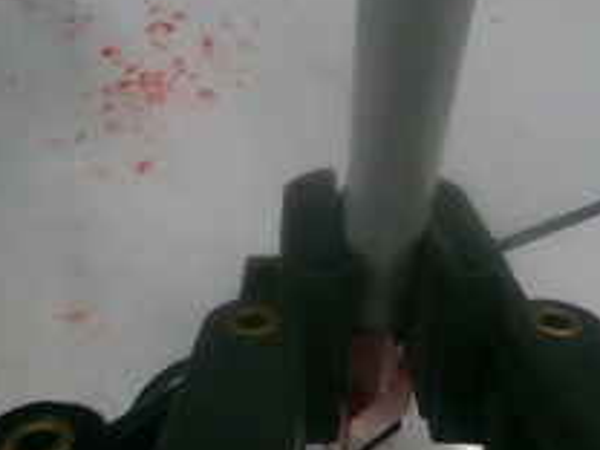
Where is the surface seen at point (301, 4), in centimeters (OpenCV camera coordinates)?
(0.1, -7.7, 21.5)

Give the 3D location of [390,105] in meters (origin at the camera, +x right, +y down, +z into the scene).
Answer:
(0.011, -0.014, 0.072)

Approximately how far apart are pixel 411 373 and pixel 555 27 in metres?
0.172

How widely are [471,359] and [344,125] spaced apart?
111 mm

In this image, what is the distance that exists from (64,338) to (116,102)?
0.075 m

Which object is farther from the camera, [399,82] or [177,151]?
[177,151]

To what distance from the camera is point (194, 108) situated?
0.181 metres

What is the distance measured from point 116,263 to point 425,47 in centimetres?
10.3

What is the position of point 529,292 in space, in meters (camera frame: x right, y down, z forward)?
(0.053, 0.016, 0.144)

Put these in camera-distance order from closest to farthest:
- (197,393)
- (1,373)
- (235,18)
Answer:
(197,393), (1,373), (235,18)

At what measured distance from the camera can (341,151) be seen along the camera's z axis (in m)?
0.174

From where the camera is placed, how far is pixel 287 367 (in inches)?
2.58

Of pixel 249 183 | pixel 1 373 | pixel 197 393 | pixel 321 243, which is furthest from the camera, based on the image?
pixel 249 183

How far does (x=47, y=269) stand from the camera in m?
0.146

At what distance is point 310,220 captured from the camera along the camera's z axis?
0.297 ft

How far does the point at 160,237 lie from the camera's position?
152 mm

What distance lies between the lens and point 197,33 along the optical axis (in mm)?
202

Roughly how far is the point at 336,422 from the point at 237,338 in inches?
0.86

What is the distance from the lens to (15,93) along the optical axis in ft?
0.592

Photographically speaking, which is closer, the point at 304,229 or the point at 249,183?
the point at 304,229

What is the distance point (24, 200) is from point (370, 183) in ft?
0.360

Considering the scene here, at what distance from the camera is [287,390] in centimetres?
6.2

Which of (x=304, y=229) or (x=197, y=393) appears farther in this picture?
(x=304, y=229)
